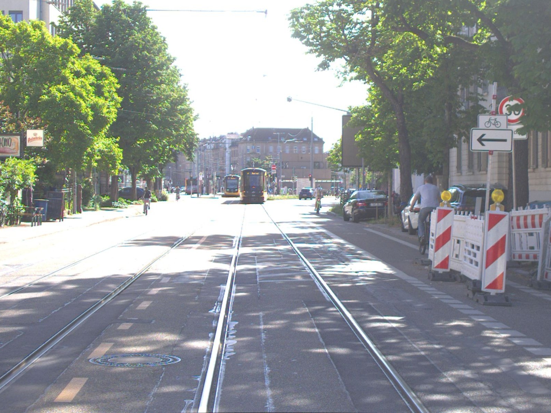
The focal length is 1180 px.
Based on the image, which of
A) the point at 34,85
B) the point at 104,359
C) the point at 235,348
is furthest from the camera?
the point at 34,85

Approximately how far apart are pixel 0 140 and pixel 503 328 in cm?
4343

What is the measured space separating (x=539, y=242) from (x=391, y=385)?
14.2 metres

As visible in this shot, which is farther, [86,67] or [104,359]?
[86,67]

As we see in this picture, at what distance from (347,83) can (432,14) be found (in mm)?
35126

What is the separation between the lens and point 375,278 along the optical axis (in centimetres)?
1960

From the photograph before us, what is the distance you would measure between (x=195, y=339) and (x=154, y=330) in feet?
2.51

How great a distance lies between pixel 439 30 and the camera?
1126 inches

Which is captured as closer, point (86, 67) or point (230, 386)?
point (230, 386)

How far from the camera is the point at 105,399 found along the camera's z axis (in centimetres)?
836

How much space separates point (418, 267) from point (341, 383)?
13823mm

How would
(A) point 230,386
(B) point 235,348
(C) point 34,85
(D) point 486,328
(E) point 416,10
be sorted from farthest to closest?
(C) point 34,85
(E) point 416,10
(D) point 486,328
(B) point 235,348
(A) point 230,386

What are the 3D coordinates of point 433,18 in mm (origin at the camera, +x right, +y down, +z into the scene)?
(3612, -4282, 27013)

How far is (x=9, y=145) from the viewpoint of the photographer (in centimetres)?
5338

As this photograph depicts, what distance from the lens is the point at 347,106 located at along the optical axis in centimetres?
6361

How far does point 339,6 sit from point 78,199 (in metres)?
25.7

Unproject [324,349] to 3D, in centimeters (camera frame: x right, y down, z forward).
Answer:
(46, 133, 1105)

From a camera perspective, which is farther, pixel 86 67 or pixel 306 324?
pixel 86 67

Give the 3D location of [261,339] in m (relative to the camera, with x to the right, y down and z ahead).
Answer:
(-0.14, 1.31, 11.72)

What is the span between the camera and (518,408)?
8.22m

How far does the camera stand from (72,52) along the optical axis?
60836 millimetres

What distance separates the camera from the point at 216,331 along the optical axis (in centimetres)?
1244

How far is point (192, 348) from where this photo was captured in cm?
1094
